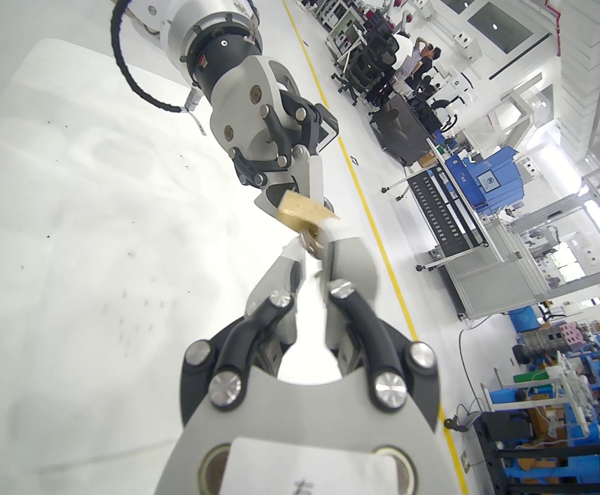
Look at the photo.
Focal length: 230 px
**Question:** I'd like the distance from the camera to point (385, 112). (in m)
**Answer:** 3.76

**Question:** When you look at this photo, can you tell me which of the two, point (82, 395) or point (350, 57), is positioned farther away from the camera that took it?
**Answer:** point (350, 57)

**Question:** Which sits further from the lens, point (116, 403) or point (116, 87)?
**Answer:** point (116, 87)

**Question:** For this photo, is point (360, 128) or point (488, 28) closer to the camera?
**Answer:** point (360, 128)

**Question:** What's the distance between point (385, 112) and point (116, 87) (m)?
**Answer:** 4.25

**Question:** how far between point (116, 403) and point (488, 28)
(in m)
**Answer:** 8.32

